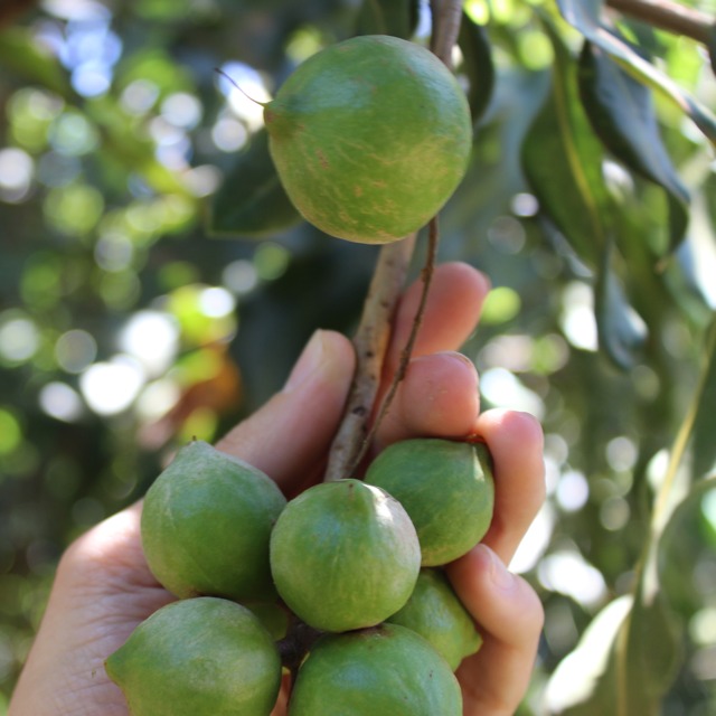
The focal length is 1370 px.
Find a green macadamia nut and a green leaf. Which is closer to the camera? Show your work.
Green macadamia nut: at (369, 138), depth ~ 21.0 cm
Green leaf: at (568, 163), depth ~ 32.5 cm
Depths: 21.0 < 32.5
Answer: green macadamia nut
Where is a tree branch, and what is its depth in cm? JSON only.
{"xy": [370, 355], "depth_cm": 26.0}
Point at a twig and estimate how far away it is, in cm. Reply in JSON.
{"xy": [408, 344], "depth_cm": 23.4}
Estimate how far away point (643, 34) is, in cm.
34.8
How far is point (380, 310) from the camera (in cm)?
26.1
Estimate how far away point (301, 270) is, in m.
0.388
